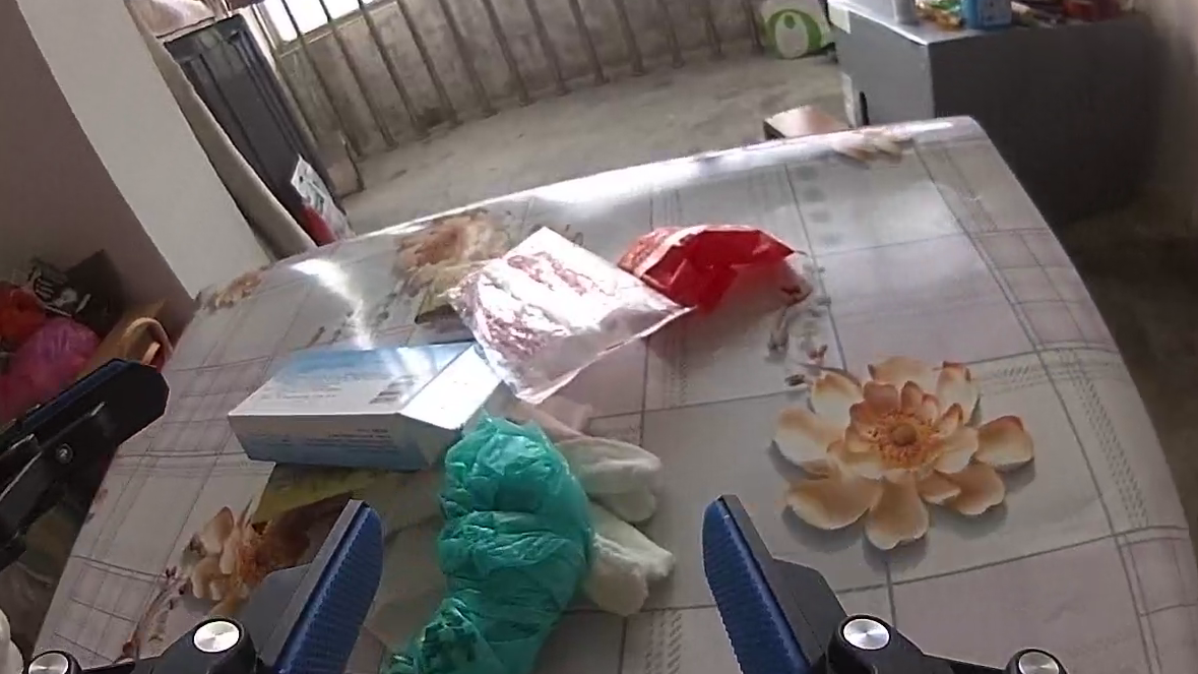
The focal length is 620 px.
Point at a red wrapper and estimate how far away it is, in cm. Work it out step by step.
Location: (691, 265)
Endpoints: (706, 226), (706, 308)
Span in pixels = 308 − 226 = 82 px
Actual span ≈ 4.4 cm
Depth = focal length × actual span / span in pixels = 620 × 4.4 / 82 = 33.3 cm
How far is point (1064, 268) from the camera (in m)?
0.249
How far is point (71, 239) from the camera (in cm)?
100.5
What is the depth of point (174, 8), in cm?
158.2
